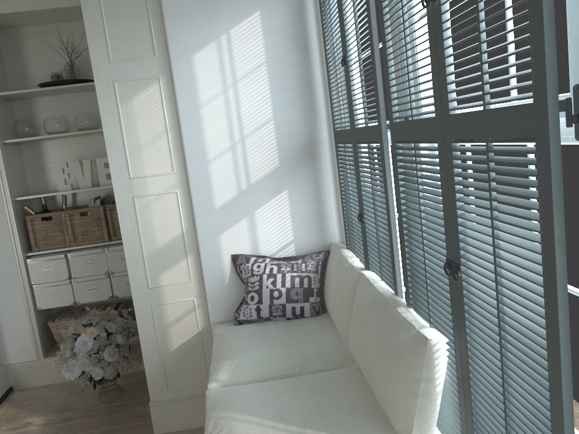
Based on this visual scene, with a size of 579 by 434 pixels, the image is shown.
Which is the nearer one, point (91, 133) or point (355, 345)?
point (355, 345)

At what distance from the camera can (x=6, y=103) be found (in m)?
3.82

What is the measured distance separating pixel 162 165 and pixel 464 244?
6.22 ft

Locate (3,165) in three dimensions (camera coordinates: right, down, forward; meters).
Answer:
(-1.98, -0.35, 3.59)

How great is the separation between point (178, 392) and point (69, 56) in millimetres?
2536

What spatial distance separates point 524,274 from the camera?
999 millimetres

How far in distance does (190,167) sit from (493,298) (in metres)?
1.94

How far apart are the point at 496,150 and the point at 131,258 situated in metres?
2.22

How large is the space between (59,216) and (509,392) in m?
3.44

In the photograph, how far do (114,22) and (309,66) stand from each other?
103 cm

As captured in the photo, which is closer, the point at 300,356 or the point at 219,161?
the point at 300,356

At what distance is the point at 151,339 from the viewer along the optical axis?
2.89 meters

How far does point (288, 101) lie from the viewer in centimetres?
276

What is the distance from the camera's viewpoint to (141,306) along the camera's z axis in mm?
2859

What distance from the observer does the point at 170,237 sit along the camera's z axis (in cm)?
283

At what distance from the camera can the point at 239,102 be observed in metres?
2.73

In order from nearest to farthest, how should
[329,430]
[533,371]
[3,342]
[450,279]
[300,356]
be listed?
[533,371]
[450,279]
[329,430]
[300,356]
[3,342]

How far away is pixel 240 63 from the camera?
2704mm

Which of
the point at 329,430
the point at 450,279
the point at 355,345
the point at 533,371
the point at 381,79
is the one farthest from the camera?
the point at 355,345

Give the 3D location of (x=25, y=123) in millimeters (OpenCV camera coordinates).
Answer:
(-1872, -661, 3669)

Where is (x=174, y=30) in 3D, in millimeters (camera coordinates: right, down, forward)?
(-588, -956, 2647)

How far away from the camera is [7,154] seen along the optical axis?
12.2 ft

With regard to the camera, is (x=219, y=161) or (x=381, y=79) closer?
(x=381, y=79)
